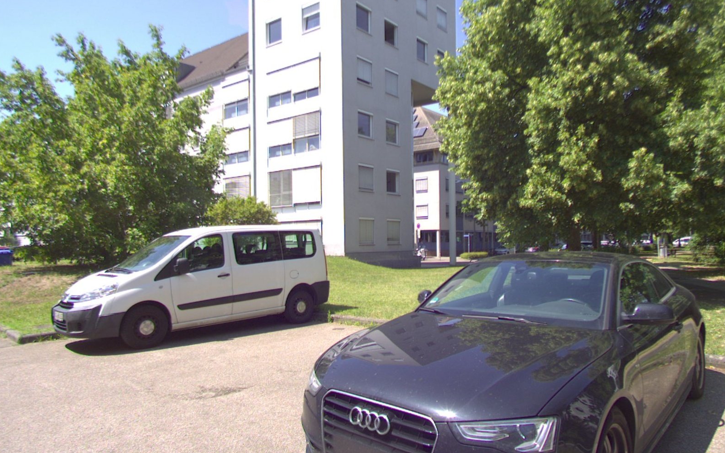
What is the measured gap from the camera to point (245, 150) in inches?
1174

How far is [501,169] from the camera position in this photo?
12.2 m

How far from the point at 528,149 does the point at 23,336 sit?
11.4 m

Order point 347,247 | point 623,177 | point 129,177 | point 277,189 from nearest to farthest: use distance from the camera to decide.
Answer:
point 623,177, point 129,177, point 347,247, point 277,189

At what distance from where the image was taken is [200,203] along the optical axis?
586 inches

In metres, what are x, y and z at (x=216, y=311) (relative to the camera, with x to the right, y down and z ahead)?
(-2.46, 1.39, 7.61)

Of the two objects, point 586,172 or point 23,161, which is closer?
point 586,172

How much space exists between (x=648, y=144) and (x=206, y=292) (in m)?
9.84

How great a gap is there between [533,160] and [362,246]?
52.2 ft

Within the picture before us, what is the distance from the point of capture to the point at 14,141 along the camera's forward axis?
14522mm

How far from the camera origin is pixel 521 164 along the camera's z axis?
1191cm

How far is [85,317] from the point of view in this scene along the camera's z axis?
638cm

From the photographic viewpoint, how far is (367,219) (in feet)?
88.4

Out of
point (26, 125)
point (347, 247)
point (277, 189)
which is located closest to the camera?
point (26, 125)

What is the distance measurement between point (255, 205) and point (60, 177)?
1098 centimetres

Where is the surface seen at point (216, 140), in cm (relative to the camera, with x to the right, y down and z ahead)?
(-466, -265, 1460)

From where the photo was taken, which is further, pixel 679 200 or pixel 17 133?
pixel 17 133

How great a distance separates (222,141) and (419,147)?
38.4 m

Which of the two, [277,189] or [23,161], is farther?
[277,189]

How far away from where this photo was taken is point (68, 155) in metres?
13.9

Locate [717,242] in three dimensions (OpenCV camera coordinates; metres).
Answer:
(21.44, 0.99, 27.92)

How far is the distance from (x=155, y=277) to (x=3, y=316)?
5365 mm

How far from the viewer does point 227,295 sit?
7.79 m
